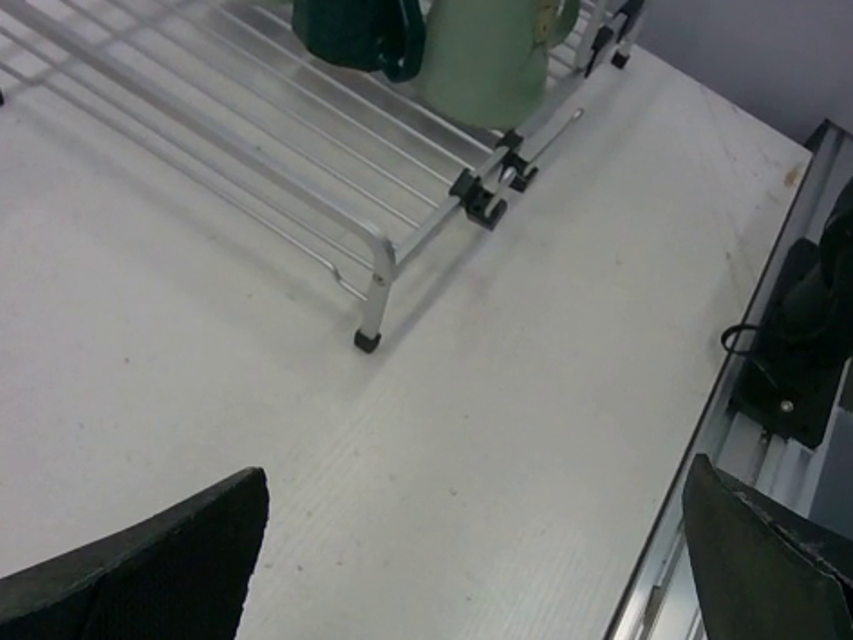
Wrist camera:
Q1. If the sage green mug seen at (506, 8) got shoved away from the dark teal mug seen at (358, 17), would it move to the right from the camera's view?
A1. yes

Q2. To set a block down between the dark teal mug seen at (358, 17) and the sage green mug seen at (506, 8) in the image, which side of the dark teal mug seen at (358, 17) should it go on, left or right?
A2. right

